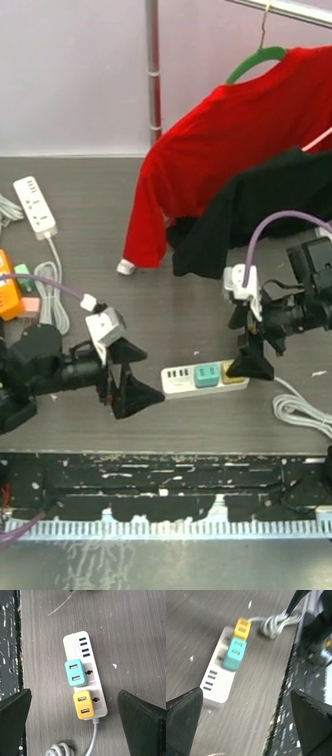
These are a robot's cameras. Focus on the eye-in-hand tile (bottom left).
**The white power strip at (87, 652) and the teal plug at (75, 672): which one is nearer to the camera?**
The teal plug is nearer.

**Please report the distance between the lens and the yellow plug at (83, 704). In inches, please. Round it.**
Close to 9 inches.

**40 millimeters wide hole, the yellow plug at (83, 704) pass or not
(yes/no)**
yes

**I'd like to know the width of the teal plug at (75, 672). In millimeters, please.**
27 millimeters, roughly.

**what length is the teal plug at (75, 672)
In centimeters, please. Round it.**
I'd say 4 centimeters.

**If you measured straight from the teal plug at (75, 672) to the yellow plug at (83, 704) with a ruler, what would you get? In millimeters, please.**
I'd say 48 millimeters.

